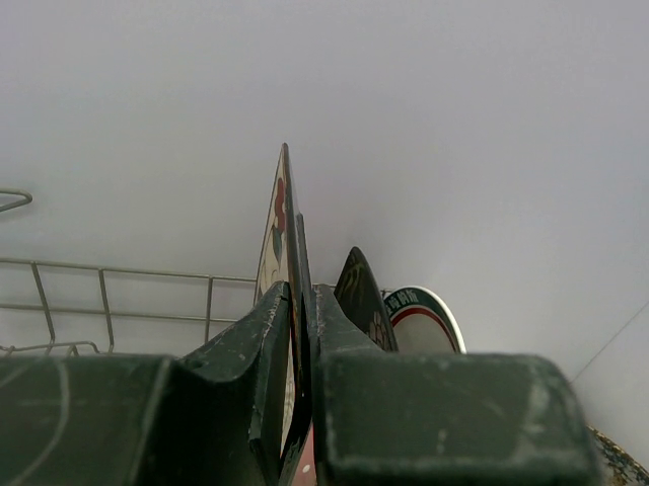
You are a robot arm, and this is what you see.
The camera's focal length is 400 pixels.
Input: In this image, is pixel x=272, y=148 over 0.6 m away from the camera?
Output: No.
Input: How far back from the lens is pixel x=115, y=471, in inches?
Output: It's about 1.1 in away.
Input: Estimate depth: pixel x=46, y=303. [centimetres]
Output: It's 42.0 cm away.
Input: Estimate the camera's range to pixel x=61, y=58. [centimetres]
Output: I'd estimate 28.4 cm.
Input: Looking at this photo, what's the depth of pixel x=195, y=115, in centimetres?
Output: It's 32.3 cm away.
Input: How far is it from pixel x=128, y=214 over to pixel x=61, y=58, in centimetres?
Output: Around 13.6 cm, point to point.
